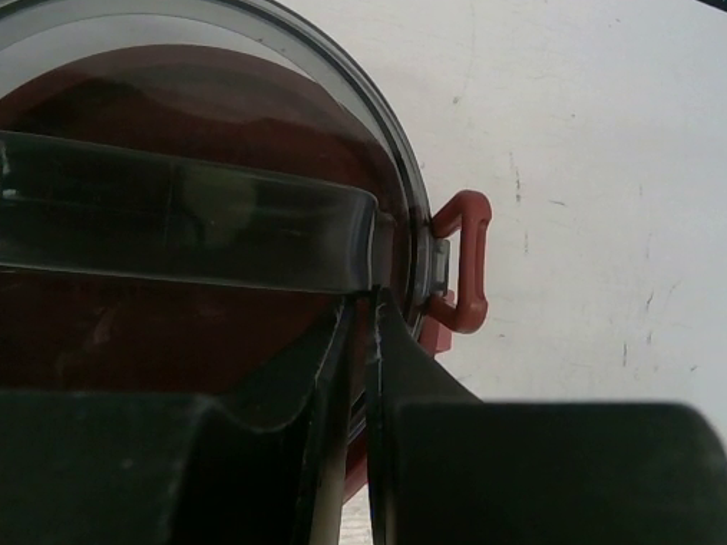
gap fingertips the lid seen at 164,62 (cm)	8.3
